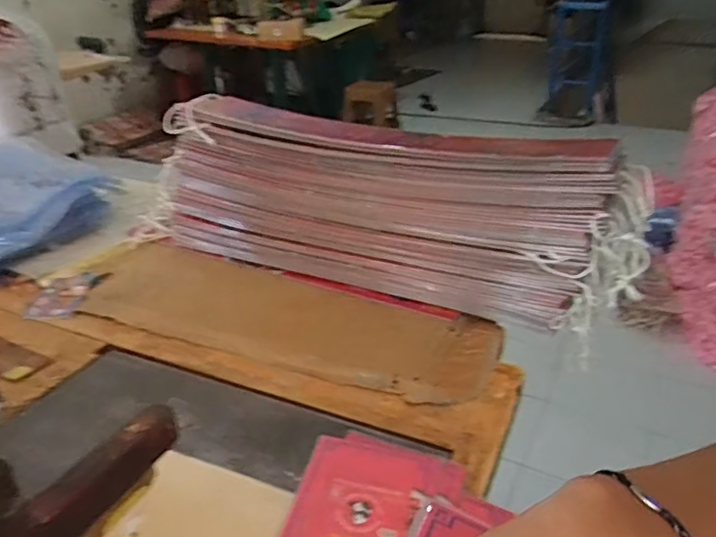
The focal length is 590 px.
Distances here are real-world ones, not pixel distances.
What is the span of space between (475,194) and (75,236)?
2.053 ft

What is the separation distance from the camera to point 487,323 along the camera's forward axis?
68.4 centimetres

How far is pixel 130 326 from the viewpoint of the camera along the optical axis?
701 millimetres

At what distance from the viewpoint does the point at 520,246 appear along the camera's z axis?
0.643m

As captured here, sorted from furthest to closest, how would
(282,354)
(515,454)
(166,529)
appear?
(515,454) → (282,354) → (166,529)

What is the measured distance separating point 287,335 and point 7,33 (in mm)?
1543

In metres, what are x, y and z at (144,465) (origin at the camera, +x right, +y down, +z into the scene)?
(-0.155, 0.144, 0.428)

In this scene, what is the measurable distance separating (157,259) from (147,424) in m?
0.434

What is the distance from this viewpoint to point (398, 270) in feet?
2.380

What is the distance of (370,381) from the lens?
0.601 m

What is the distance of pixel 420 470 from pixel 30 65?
168.1 centimetres

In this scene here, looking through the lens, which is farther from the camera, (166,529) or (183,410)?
(183,410)

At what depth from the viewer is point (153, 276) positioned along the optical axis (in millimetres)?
785

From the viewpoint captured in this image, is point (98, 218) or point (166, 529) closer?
point (166, 529)

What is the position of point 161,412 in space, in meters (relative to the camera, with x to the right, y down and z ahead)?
(-0.148, 0.108, 0.441)

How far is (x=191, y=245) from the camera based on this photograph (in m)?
0.859

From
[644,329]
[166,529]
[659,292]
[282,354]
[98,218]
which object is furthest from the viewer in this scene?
[659,292]

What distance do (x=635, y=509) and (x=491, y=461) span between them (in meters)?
0.268

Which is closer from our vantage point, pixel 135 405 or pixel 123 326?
pixel 135 405

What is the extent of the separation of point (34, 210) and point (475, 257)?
24.34 inches

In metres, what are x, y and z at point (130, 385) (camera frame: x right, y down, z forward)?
(-0.228, 0.117, 0.589)

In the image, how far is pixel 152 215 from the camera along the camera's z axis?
3.048 ft

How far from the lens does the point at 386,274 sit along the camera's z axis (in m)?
0.734
